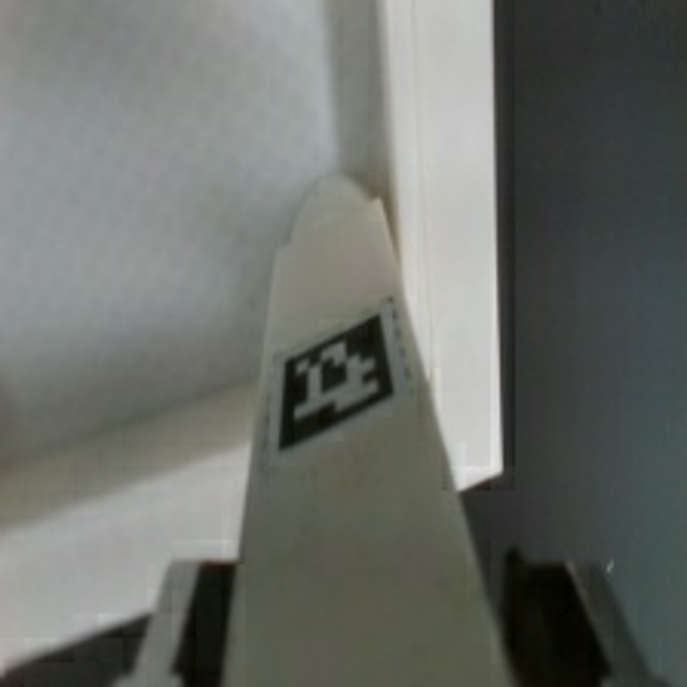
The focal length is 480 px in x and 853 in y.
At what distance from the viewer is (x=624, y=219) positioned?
0.18 metres

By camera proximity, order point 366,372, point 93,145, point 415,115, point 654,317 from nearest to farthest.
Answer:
point 366,372, point 415,115, point 93,145, point 654,317

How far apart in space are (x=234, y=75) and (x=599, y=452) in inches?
6.40

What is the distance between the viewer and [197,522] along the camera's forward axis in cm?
15.8

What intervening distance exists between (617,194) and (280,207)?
120 millimetres

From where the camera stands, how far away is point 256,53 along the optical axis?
0.15 meters

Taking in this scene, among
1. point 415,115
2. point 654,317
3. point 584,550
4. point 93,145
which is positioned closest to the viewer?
point 415,115

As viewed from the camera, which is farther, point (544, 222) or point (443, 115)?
point (544, 222)

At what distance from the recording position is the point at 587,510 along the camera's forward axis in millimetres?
204

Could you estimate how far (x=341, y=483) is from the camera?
0.250 ft

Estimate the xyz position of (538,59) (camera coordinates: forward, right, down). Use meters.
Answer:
(0.161, 0.063, -0.052)

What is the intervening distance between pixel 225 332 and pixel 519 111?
11.0cm

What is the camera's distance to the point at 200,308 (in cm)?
16.9

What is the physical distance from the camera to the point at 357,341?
0.326 ft

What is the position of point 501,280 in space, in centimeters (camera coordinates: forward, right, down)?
(17.8, 5.6, -1.2)

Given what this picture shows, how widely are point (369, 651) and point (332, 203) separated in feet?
0.35

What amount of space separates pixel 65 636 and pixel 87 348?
2.16 inches

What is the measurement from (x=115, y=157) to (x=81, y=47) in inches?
0.79

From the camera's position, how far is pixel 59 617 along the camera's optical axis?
0.530 ft

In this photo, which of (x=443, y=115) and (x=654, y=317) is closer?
(x=443, y=115)

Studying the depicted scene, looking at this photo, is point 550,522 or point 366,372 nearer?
point 366,372

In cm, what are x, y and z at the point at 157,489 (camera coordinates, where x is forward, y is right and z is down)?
(15.4, -6.1, 2.7)

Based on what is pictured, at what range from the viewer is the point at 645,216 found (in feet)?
0.58
